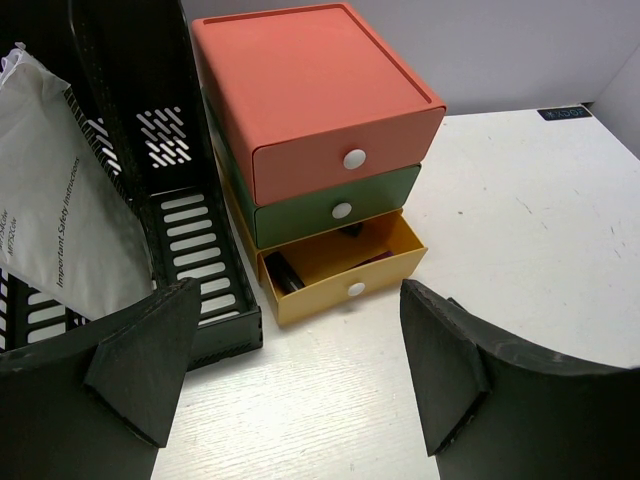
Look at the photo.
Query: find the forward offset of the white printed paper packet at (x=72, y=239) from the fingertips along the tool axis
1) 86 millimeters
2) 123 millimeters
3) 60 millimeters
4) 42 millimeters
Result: 2)
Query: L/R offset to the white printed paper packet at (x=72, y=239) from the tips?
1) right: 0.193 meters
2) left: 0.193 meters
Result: 2)
